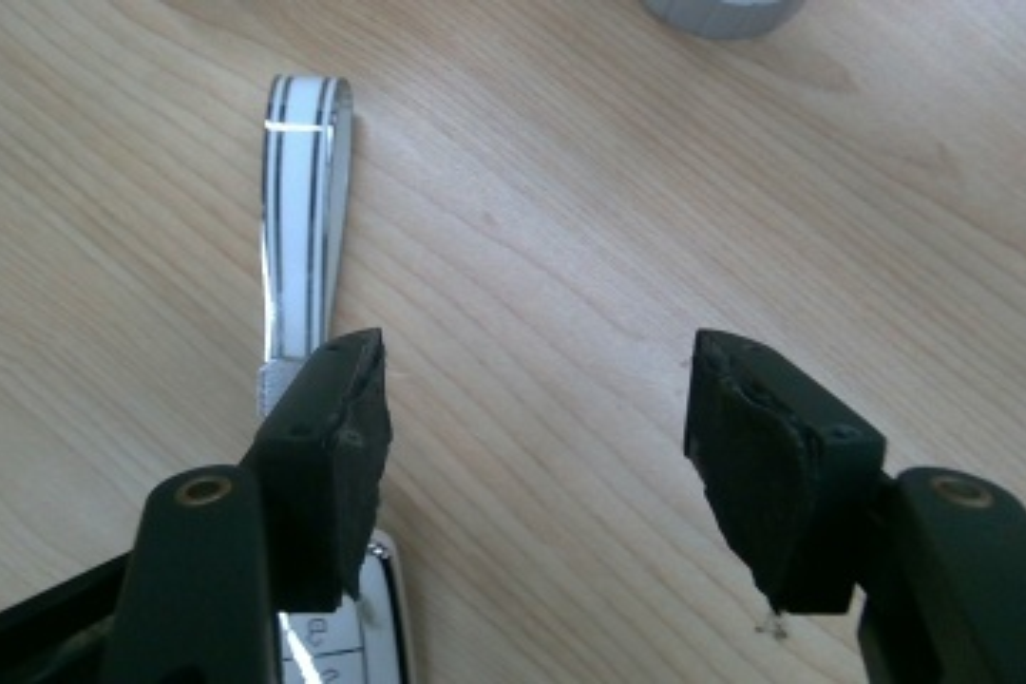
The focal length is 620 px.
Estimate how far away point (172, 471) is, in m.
0.16
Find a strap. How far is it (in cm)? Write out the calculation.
Pixel: (297, 215)
Endpoints: (263, 243), (340, 245)
Size in pixels = √((340 − 263)² + (245 − 243)²) = 77 px
Real size ≈ 1.9 cm
Distance = focal length × real size / size in pixels = 620 × 1.9 / 77 = 15.3 cm
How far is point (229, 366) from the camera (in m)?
0.16
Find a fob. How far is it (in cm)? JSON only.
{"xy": [346, 634], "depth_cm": 14.0}
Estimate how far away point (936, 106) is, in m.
0.17
